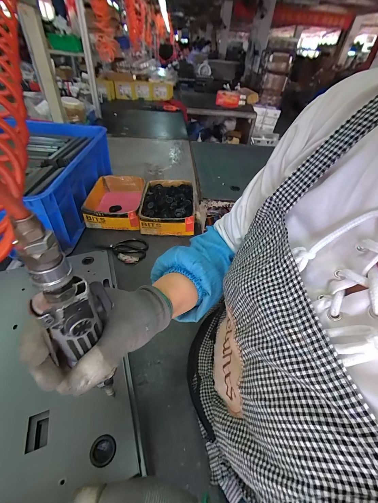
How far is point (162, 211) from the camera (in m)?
0.774
